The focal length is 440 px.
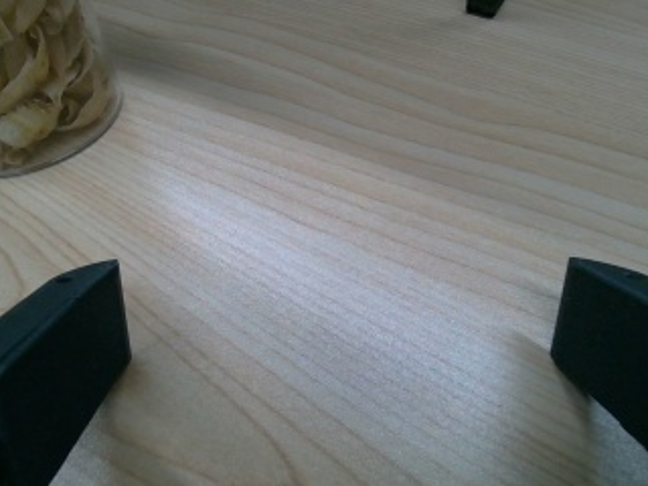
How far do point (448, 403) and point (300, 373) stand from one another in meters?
0.040

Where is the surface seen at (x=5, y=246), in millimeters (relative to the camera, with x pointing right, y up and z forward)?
(-107, -1, 140)

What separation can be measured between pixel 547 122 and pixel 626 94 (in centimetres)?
4.8

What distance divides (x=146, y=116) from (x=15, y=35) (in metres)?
0.055

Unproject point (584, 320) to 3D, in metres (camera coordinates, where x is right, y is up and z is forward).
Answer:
(0.052, -0.016, 0.091)

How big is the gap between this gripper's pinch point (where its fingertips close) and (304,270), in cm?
2.9

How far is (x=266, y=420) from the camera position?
11.2 cm

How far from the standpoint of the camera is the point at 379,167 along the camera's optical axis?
6.73 inches

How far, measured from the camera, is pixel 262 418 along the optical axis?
0.112m

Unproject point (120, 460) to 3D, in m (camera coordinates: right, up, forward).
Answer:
(-0.049, -0.052, 0.101)

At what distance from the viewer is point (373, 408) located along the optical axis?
0.116 meters

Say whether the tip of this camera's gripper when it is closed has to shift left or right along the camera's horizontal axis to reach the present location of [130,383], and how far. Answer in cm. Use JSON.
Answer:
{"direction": "left", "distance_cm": 5.2}

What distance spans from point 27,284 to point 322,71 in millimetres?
152

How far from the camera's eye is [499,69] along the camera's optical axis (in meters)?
0.215

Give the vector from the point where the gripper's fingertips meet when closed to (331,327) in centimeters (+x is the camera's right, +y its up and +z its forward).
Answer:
(0.0, -1.6, 1.6)

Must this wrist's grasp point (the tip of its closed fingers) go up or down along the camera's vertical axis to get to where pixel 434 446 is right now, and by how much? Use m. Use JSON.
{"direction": "down", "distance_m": 0.042}

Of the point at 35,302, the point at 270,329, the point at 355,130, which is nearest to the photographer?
the point at 35,302

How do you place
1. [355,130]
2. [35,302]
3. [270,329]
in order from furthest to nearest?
[355,130] → [270,329] → [35,302]

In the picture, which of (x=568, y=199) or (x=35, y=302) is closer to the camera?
(x=35, y=302)

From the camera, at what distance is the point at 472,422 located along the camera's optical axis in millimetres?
115

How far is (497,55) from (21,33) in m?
0.205

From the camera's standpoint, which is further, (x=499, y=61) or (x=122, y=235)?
(x=499, y=61)

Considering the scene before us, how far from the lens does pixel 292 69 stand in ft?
0.684

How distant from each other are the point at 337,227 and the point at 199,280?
1.94 inches

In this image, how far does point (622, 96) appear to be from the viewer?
0.206 meters

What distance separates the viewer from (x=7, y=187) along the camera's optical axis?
156 millimetres
